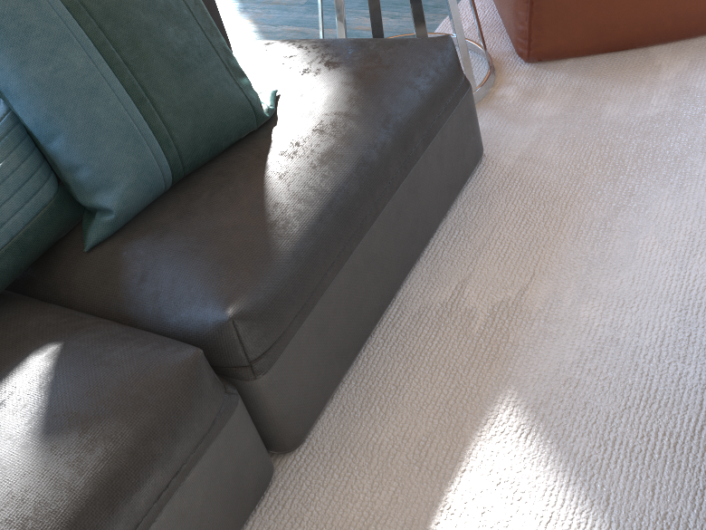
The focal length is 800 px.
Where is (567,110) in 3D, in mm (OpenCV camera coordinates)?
(598, -432, 2216)

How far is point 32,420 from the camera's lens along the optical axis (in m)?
1.16

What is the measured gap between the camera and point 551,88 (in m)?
2.32

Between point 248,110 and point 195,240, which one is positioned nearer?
point 195,240

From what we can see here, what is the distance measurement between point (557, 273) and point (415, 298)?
1.03 feet

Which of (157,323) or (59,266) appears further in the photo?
(59,266)

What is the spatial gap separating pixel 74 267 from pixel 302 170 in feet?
1.47

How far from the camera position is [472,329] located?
1.65 m

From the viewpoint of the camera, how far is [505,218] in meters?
1.90

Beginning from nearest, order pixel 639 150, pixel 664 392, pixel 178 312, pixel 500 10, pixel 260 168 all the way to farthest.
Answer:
pixel 178 312
pixel 664 392
pixel 260 168
pixel 639 150
pixel 500 10

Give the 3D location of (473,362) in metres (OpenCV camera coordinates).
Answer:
(0.24, 0.19, 1.57)

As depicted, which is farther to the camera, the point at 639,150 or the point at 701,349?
the point at 639,150

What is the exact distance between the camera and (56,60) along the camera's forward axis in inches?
54.6

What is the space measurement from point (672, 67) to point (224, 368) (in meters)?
1.64

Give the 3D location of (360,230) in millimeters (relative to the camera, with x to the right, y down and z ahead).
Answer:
(16, -68, 1578)

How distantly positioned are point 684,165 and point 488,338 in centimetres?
74

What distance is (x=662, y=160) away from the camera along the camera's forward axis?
6.43ft

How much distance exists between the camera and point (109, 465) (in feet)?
3.71

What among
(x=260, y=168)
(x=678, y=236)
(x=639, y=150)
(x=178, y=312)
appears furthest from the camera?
(x=639, y=150)

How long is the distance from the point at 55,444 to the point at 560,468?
0.81 metres

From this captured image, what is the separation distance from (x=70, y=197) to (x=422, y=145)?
738mm

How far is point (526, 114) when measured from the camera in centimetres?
223

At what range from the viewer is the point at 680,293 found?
1608 millimetres
